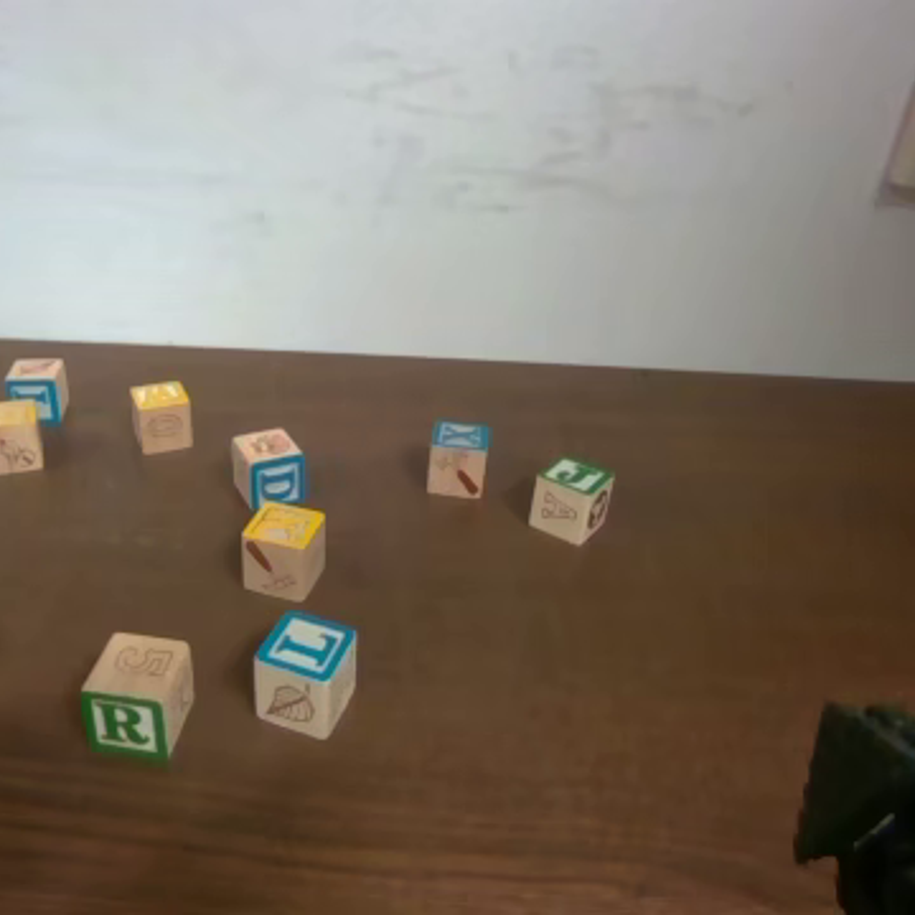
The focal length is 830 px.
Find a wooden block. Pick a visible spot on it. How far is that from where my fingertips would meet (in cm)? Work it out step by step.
Where the fingertips would meet: pixel (336, 757), depth: about 9.5 cm
Wooden block: pixel (138, 684), depth: about 28.8 cm
Ahead = object depth - fingertip depth = 28.8 - 9.5 = 19.3 cm
Right of the fingertips: about -7.0 cm
Down from the fingertips: about 4.6 cm
Total distance = sqrt(ahead^2 + right^2 + down^2) = sqrt(19.3^2 + (-7.0)^2 + 4.6^2) = 21.0 cm
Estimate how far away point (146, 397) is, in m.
0.484
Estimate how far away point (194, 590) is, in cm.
38.1
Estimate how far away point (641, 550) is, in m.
0.420
